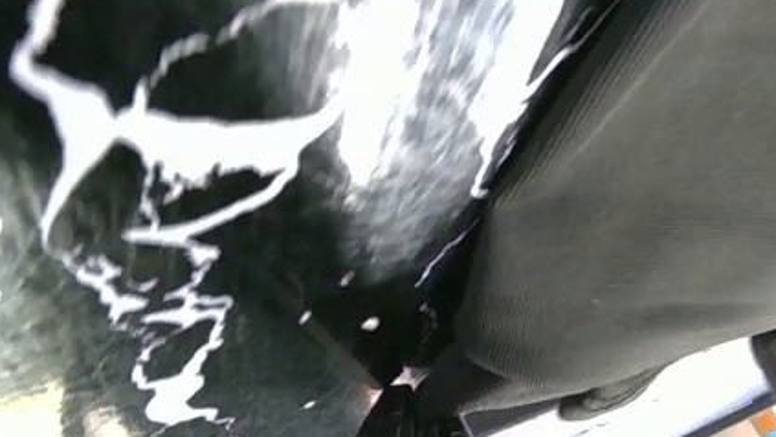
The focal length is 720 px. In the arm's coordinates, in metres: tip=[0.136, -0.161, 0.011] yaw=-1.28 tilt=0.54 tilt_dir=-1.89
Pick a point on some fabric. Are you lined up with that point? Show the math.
Fabric: at (769, 153)
Spot straight below the gripper: (414, 382)
Error right in the picture ≈ 0.045 m
Error up in the picture ≈ 0.070 m
Picture right, in the arm's axes = (cos(yaw), sin(yaw)) = (cos(-1.28), sin(-1.28)) = (0.287, -0.958)
Picture up, in the arm's axes = (-sin(yaw), cos(yaw)) = (0.958, 0.287)
Move = error right × picture right + error up × picture up = 0.045 × (0.287, -0.958) + 0.070 × (0.958, 0.287) = (0.080, -0.023) m
New position = tip + move = (0.136, -0.161) + (0.080, -0.023) = (0.216, -0.184) m
Distance to move = √(0.080² + (-0.023)²) = 0.083 m
Lined up (within 0.02 m)? 0.083 ≥ 0.02, so no
